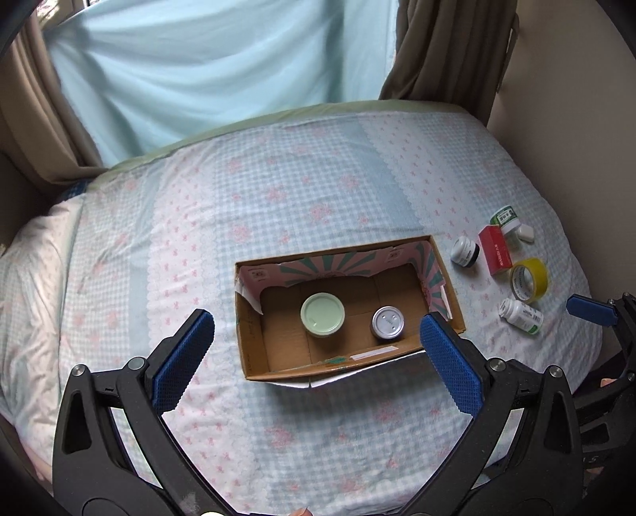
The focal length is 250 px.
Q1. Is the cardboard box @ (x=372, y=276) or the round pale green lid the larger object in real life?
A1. The cardboard box.

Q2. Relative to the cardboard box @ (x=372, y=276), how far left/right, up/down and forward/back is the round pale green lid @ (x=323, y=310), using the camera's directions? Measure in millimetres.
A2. Left by 90 millimetres, then down by 45 millimetres, then back by 62 millimetres.

